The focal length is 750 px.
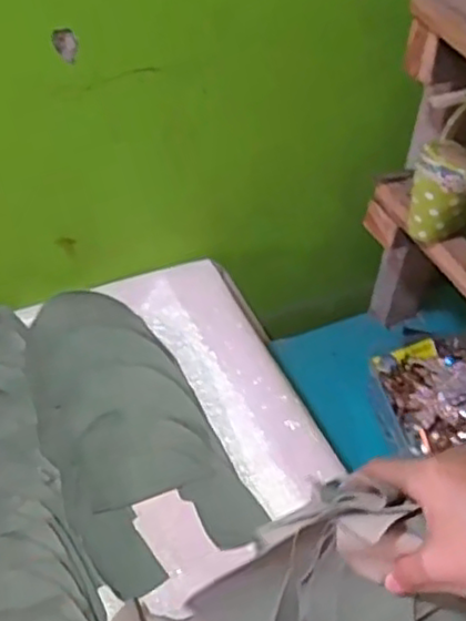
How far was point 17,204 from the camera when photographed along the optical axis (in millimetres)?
704

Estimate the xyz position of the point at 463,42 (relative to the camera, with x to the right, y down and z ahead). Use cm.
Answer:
(18.9, -21.7, 62.5)

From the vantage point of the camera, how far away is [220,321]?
2.516ft

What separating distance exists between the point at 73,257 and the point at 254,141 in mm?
224

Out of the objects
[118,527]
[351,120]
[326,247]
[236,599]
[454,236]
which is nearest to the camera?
[236,599]

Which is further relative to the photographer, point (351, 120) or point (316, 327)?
point (316, 327)

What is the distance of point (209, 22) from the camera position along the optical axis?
0.690 m

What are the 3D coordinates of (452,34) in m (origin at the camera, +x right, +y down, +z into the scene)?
(0.182, -0.227, 0.635)

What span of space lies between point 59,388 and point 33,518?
13.9 centimetres

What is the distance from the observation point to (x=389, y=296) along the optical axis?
3.138ft

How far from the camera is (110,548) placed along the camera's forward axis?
601 mm

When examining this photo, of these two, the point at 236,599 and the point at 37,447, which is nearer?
the point at 236,599

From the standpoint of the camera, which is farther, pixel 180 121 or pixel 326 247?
pixel 326 247

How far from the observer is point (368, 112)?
80.9 cm

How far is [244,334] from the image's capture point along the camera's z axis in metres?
0.758

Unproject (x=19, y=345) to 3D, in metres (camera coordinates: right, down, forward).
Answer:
(-0.211, 0.036, 0.742)

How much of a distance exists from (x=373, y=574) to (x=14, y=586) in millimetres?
306

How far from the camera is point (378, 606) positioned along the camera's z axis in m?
0.412

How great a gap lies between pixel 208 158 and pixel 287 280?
0.222 m

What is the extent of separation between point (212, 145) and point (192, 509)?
36.7cm

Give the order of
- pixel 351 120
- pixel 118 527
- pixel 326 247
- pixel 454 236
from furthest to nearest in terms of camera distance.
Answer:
pixel 326 247
pixel 351 120
pixel 454 236
pixel 118 527

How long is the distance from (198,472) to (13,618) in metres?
0.193

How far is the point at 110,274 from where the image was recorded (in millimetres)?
807
